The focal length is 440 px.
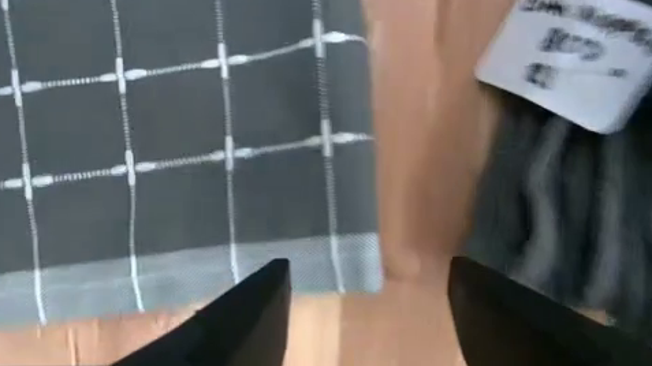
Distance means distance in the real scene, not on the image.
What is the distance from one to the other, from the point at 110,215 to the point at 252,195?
5.0 centimetres

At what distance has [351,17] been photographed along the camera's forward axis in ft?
0.49

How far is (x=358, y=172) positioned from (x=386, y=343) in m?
0.06

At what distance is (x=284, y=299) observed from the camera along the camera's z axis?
94 mm

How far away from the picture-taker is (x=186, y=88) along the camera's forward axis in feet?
0.50

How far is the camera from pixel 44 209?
0.500 feet

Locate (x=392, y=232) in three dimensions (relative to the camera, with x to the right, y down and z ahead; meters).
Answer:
(0.023, 0.018, 0.153)

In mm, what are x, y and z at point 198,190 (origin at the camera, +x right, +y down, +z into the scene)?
(-44, 3, 152)

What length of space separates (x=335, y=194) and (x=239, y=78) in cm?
5.1

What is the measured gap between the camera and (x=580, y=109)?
13.0 cm

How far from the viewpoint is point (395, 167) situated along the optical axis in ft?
0.50

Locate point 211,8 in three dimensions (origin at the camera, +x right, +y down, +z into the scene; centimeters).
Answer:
(-3.8, -5.8, 15.0)

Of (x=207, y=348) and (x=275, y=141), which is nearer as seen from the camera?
(x=207, y=348)

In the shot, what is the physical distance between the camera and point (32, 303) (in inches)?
6.04

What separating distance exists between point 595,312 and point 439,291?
0.159 ft

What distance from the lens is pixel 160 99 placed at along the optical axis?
0.15 meters

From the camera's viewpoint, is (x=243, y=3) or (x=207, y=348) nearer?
(x=207, y=348)

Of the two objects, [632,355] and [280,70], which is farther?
[280,70]

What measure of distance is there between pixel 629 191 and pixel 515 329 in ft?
0.26

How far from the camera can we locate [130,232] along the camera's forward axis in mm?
153
